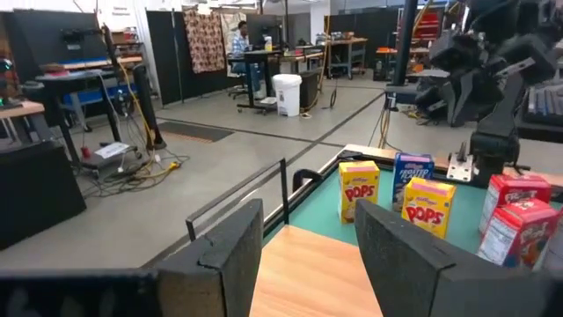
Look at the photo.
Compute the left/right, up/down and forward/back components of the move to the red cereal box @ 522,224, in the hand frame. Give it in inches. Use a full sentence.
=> That's 12.0 inches to the right, 5.9 inches down and 9.0 inches forward.
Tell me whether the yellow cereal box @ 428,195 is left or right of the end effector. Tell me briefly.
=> Confirmed: right.
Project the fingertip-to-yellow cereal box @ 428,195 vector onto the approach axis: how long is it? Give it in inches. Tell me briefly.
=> Around 12.6 inches forward.
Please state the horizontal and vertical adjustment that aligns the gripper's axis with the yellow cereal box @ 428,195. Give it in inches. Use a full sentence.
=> It's 8.9 inches to the right and 6.1 inches down in the gripper's frame.
